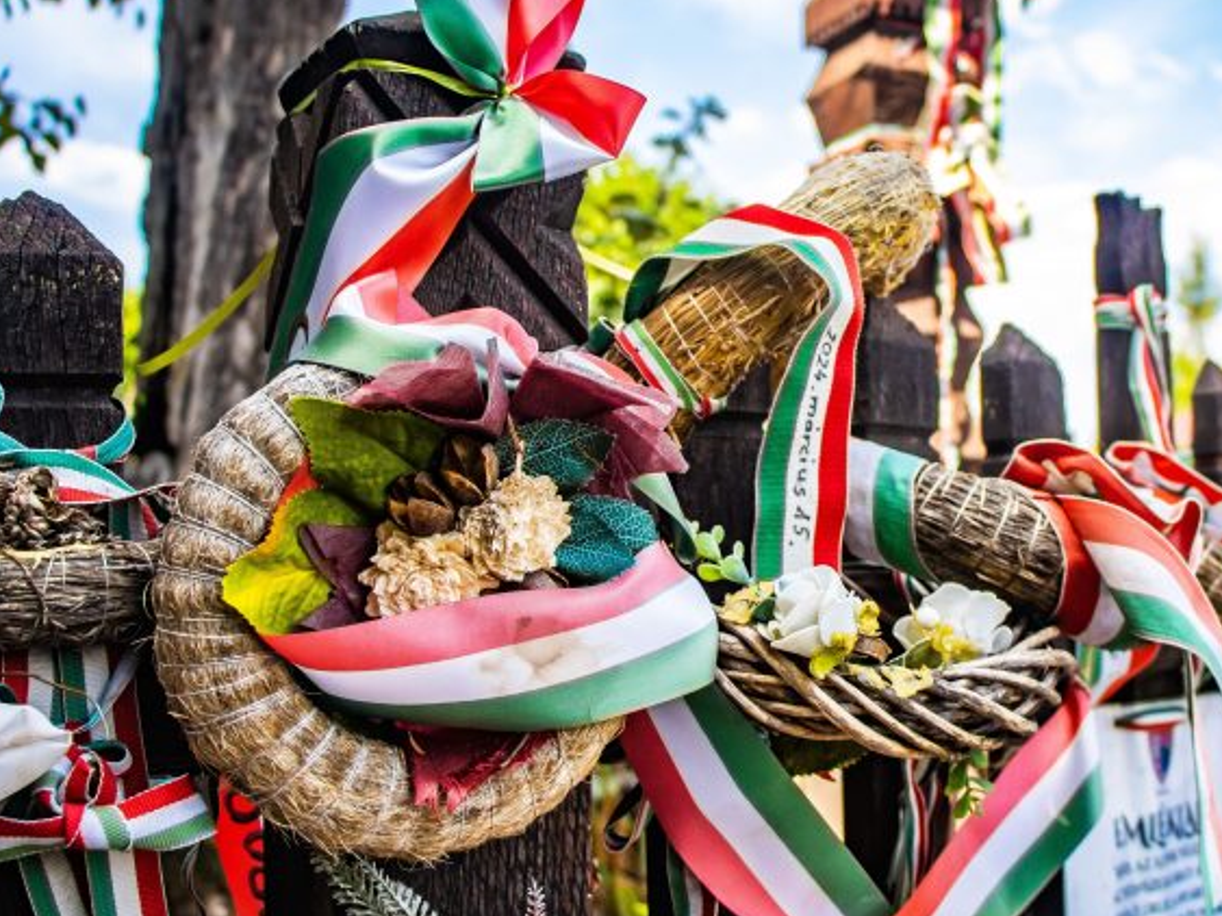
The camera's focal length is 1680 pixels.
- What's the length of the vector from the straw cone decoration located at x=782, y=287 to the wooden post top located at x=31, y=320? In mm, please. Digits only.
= 440
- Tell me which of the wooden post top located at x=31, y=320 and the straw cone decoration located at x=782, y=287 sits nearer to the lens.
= wooden post top
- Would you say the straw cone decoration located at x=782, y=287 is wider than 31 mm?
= Yes
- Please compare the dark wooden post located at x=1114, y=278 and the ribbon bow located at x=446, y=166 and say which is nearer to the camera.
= ribbon bow
